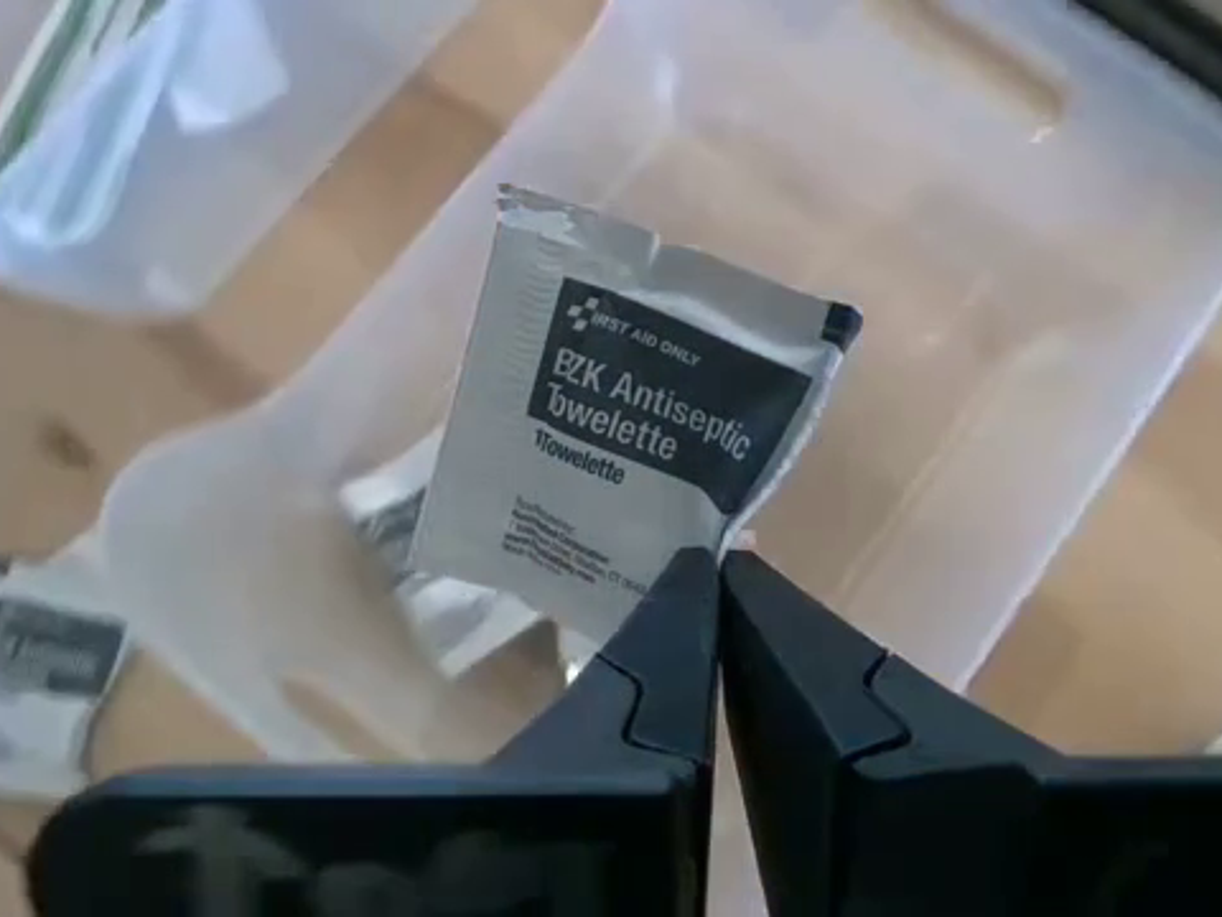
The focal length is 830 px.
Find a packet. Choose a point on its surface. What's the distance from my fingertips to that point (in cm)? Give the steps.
Where the fingertips would meet: at (735, 595), depth ≈ 10.9 cm
Packet: at (650, 365), depth ≈ 10.7 cm
Ahead = object depth − fingertip depth = 10.7 − 10.9 = -0.2 cm
Right of the fingertips ≈ -1.1 cm
Down from the fingertips ≈ -3.0 cm
Total distance = √(ahead² + right² + down²) = √((-0.2)² + (-1.1)² + (-3.0)²) = 3.2 cm
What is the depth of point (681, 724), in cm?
6.3
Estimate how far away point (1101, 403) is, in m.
0.227
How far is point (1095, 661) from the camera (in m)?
0.217
